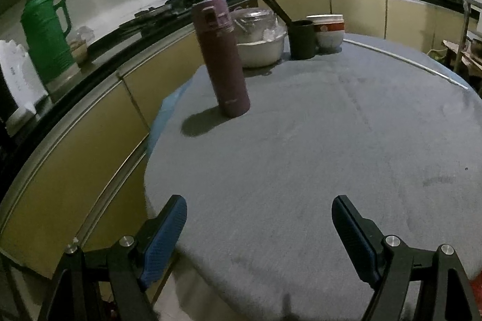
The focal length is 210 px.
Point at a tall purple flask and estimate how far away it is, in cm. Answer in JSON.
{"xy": [212, 22], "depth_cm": 28.2}
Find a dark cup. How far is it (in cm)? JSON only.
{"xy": [301, 34], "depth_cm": 52.0}
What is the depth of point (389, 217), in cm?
21.6
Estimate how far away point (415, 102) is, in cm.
35.6
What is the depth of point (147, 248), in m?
0.07
